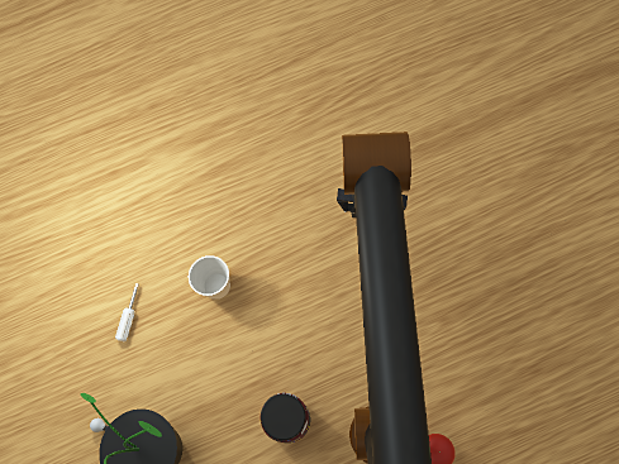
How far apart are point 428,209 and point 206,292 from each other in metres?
0.509

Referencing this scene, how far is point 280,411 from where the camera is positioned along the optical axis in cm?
113.7

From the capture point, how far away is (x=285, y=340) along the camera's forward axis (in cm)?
129.4

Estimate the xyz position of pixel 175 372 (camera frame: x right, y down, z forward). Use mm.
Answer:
(-276, 289, 1284)

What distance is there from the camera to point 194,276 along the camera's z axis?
1286mm

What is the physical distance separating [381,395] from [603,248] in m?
0.804

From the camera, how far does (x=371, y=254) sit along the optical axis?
822mm

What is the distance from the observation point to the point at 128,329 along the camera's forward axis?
1302mm

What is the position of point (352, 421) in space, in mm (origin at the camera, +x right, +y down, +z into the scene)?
(82, 364, 1203)

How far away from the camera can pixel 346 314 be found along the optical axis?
1.305 m

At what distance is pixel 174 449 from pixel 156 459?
0.035m

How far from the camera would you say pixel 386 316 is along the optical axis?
0.774m

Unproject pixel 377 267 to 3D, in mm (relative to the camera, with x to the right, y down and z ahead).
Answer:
(87, 46, 809)

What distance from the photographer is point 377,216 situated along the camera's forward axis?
843 mm

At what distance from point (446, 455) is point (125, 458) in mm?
577

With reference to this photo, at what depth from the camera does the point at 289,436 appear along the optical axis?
3.679ft
